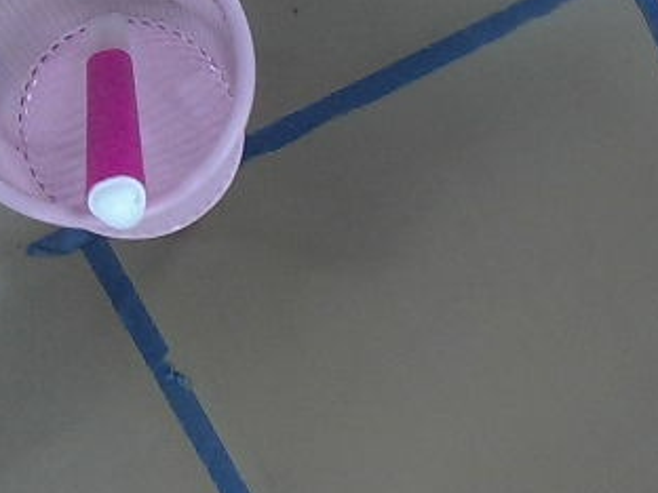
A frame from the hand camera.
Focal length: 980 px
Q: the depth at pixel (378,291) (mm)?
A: 384mm
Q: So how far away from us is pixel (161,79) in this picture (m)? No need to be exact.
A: 0.38m
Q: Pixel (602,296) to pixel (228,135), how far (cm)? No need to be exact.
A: 18cm
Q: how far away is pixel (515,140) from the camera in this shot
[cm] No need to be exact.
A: 39cm
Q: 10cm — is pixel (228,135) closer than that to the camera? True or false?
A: false
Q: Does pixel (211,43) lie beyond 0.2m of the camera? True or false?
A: true
